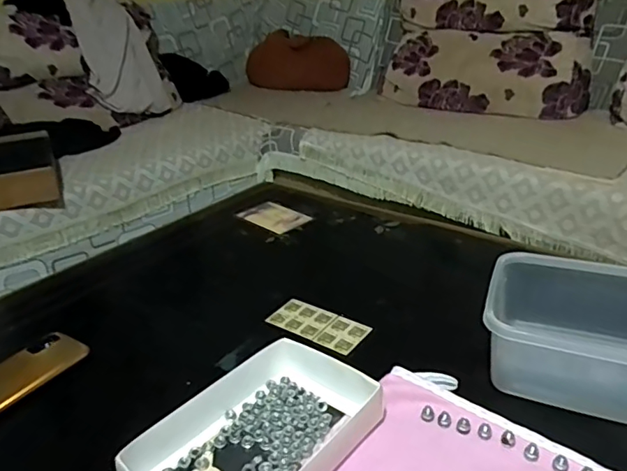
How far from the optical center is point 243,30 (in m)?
2.159

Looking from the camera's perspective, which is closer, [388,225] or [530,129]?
[388,225]

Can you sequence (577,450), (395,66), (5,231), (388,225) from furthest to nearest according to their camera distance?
(395,66)
(5,231)
(388,225)
(577,450)

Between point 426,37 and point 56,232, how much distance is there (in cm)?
136.2

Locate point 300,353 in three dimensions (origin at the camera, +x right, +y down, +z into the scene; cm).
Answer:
(-1.4, 12.8, 55.1)

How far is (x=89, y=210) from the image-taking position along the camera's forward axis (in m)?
1.191

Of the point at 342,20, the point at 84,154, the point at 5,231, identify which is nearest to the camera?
the point at 5,231

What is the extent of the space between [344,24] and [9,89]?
1366mm

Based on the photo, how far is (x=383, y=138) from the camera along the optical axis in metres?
1.474

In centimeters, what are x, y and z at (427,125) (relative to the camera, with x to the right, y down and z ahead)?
(36.1, -34.8, 161.9)

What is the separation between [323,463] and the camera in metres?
0.426

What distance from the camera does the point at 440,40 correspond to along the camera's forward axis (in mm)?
1767

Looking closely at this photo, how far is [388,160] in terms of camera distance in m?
1.428

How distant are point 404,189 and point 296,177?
1.291ft

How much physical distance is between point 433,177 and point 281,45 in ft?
3.159

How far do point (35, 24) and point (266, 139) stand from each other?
0.692 m

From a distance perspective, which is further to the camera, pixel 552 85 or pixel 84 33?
pixel 552 85

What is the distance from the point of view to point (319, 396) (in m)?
0.525

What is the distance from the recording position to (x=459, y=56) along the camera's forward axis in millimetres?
1716

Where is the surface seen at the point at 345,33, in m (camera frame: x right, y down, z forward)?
(0.132, -0.837, 2.125)

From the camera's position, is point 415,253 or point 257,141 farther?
point 257,141

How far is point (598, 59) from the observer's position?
67.39 inches

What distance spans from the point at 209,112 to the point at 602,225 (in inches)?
48.35
